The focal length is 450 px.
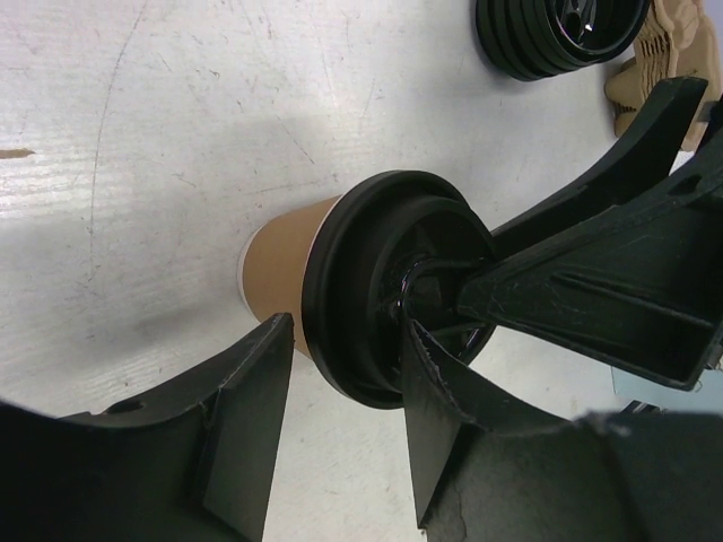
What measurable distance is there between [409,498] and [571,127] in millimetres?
341

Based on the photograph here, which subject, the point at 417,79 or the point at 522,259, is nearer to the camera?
the point at 522,259

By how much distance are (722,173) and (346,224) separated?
0.363ft

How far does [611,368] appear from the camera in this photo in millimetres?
484

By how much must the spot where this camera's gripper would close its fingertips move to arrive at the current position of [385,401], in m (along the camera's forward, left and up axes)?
(0.010, -0.015, -0.028)

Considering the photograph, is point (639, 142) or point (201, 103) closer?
point (639, 142)

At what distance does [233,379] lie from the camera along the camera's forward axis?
0.089 m

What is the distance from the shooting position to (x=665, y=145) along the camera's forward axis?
17.6 cm

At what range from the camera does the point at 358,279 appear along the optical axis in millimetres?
142

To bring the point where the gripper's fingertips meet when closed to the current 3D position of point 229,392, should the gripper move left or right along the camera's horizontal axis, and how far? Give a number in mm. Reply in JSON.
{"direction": "left", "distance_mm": 19}

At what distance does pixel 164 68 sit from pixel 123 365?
134 mm

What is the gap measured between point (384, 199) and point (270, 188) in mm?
95

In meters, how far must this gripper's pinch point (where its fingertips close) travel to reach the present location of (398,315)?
0.019

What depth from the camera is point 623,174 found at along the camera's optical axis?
180mm

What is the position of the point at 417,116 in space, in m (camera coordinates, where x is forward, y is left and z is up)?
(0.287, -0.038, 0.103)

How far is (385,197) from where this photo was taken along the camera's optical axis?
0.156m

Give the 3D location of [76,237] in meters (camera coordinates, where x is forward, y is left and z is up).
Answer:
(0.182, 0.117, 0.016)

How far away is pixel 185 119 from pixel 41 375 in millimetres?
126

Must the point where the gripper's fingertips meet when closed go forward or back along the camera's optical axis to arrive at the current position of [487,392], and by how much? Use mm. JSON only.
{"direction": "back", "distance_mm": 64}

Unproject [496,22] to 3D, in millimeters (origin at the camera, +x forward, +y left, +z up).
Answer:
(289, -90, 167)

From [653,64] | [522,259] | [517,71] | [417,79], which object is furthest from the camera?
[653,64]

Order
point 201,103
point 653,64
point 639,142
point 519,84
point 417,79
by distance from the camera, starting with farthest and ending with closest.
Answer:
point 653,64 → point 519,84 → point 417,79 → point 201,103 → point 639,142

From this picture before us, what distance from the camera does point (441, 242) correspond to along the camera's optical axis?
0.531 ft

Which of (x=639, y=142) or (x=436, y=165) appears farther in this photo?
(x=436, y=165)

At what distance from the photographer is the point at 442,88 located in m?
0.298

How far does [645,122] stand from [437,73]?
15.1 cm

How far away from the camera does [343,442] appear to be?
274 mm
